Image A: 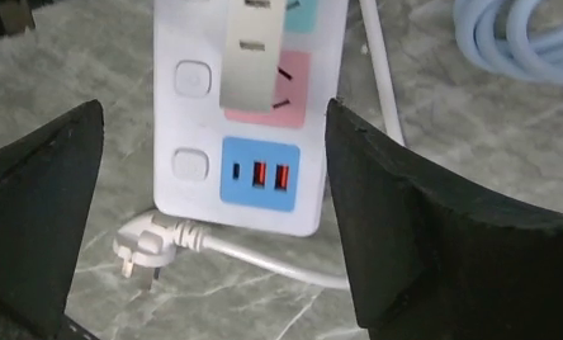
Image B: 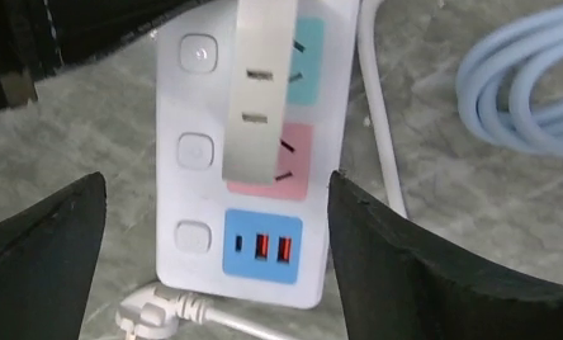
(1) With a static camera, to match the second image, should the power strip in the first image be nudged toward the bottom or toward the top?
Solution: toward the bottom
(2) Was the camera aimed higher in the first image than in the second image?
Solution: no
